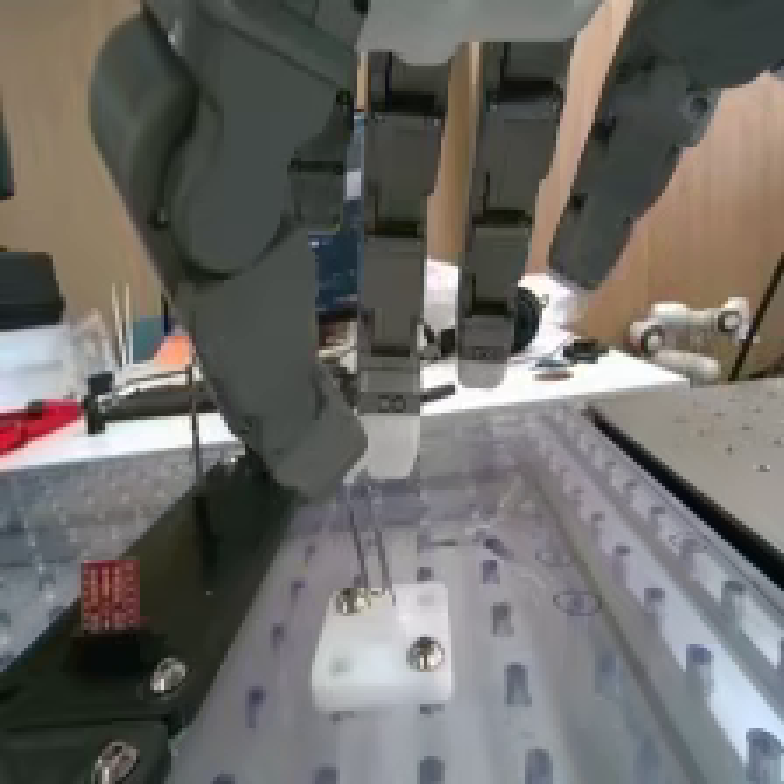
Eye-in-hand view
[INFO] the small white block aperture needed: 39 mm
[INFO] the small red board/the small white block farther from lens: the small red board
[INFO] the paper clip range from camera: 208 mm
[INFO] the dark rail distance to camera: 183 mm
